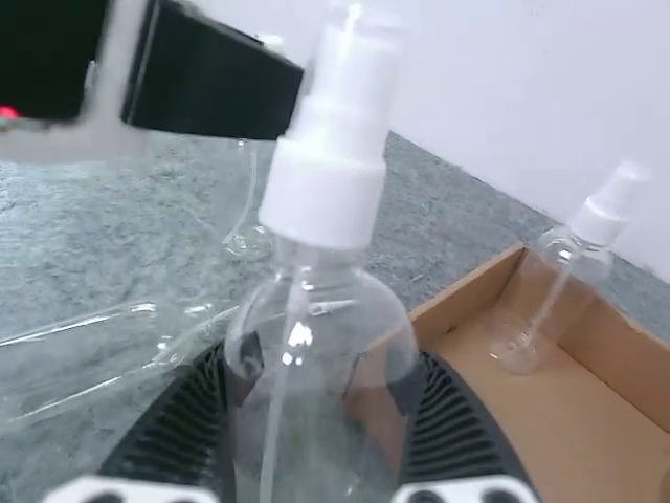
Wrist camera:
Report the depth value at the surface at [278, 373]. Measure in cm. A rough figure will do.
about 10 cm
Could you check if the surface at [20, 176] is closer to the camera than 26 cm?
nope
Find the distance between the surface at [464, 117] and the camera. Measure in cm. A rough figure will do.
about 55 cm
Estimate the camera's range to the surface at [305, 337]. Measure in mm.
about 100 mm
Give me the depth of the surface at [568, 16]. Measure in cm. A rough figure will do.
about 44 cm
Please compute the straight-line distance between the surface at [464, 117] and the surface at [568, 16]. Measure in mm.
about 146 mm
